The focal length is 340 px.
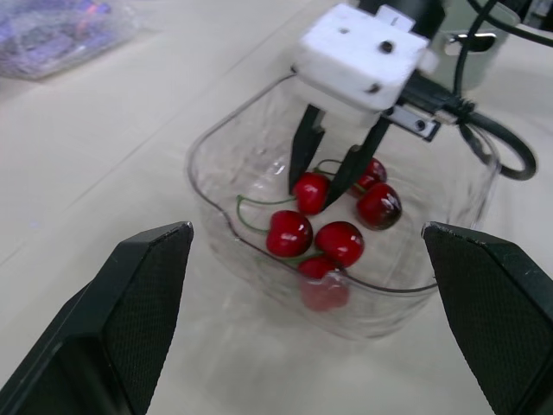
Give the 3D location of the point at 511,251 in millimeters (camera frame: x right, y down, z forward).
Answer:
(49, 9, 71)

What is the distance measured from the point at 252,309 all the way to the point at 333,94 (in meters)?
0.128

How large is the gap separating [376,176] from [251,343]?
0.152 m

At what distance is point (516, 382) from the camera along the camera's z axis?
62 mm

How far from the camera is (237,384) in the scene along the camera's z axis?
0.576ft

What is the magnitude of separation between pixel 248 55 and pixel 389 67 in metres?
0.323

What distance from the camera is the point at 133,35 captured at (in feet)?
1.409

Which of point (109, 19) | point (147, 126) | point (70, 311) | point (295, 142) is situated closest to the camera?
point (70, 311)

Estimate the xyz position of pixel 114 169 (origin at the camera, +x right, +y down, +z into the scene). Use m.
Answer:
(-0.133, -0.032, 0.278)

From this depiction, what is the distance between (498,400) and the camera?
0.067 metres

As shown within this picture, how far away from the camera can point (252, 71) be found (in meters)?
0.391

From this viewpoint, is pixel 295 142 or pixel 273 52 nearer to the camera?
pixel 295 142

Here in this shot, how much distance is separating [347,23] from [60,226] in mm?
223

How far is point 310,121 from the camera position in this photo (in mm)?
222

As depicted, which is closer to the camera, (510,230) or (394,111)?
(394,111)

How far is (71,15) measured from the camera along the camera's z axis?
38.7cm

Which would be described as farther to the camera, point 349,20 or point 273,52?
point 273,52

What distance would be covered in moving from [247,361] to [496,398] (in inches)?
5.42

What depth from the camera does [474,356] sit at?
7.5cm

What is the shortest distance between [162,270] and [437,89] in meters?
0.146

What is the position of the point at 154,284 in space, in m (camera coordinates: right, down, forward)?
(-0.026, 0.016, 0.072)

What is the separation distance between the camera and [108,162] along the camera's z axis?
283mm

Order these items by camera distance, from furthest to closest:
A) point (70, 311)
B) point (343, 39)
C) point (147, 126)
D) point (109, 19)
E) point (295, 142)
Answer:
1. point (109, 19)
2. point (147, 126)
3. point (295, 142)
4. point (343, 39)
5. point (70, 311)
